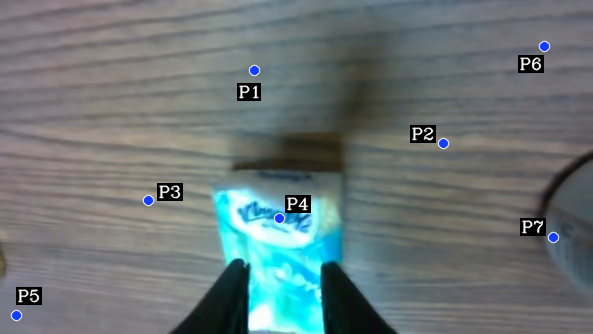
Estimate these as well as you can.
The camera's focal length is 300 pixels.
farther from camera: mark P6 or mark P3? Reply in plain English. That's mark P3.
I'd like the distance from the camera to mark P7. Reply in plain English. Looks like 11.9 cm.
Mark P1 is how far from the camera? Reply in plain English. Roughly 12.3 cm from the viewpoint.
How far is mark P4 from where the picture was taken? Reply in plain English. 11.5 cm or so.
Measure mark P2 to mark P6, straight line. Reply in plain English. Close to 4.6 cm.
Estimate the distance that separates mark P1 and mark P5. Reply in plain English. ~24.0 cm
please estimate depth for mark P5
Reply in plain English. The depth is 20.6 cm.
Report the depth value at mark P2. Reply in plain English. 12.3 cm.
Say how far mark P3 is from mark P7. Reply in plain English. Close to 18.2 cm.
